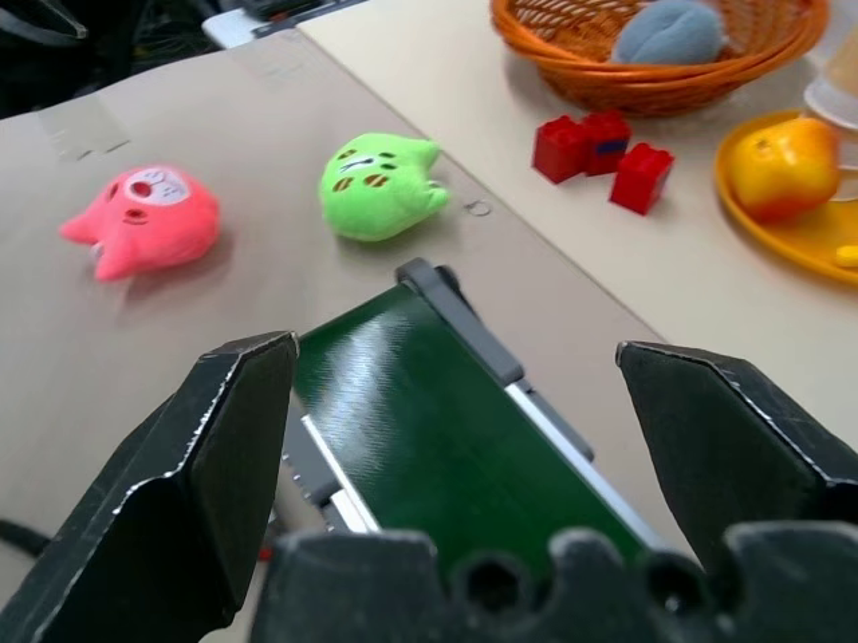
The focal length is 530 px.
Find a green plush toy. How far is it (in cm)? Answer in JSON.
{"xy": [377, 190], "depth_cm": 35.8}
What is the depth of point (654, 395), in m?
0.091
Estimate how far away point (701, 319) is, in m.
0.338
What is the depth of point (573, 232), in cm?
39.0
